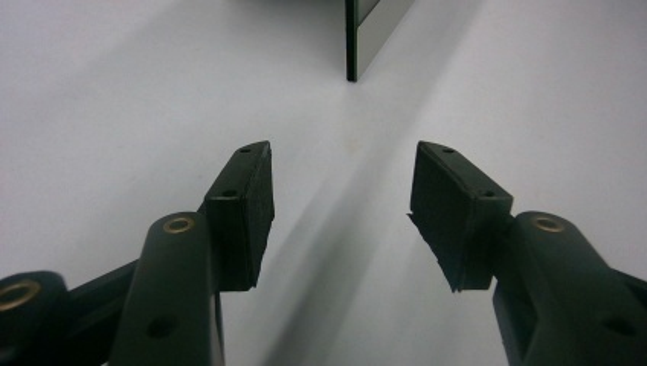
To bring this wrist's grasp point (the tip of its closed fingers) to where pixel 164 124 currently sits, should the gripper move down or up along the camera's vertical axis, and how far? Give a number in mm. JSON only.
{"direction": "up", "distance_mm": 20}

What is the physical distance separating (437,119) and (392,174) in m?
0.040

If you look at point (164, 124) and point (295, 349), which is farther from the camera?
point (164, 124)

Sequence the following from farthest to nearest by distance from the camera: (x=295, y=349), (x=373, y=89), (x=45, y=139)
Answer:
1. (x=373, y=89)
2. (x=45, y=139)
3. (x=295, y=349)

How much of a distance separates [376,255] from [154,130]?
0.103 meters

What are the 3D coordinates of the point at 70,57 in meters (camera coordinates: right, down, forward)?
(-0.113, -0.057, 0.147)

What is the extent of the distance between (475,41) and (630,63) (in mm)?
101

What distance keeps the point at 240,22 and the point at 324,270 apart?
0.438ft

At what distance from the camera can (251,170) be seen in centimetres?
8.6

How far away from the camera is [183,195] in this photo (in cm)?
12.6

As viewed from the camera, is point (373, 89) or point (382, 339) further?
point (373, 89)

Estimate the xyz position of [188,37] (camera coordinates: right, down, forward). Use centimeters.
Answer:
(-6.6, -7.2, 16.2)

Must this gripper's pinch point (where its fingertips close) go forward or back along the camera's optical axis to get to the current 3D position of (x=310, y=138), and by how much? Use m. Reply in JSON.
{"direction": "forward", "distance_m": 0.037}

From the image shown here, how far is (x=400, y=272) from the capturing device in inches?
4.87

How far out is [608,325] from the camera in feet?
0.157

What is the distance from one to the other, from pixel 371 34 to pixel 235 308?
0.135 m

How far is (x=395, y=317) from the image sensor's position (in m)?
0.116

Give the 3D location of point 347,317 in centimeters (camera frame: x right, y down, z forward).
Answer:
(0.8, 4.6, 11.4)

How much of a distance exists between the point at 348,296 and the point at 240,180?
0.062 metres

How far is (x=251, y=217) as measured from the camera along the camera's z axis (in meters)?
0.078

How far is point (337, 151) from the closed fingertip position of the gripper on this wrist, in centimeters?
3.7

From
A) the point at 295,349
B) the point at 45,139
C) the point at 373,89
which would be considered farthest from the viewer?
the point at 373,89

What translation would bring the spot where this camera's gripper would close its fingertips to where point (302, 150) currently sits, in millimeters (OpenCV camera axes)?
(-14, -9, 34)

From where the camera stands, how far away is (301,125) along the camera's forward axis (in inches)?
5.80

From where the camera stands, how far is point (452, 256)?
0.267 feet

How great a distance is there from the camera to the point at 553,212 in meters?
0.145
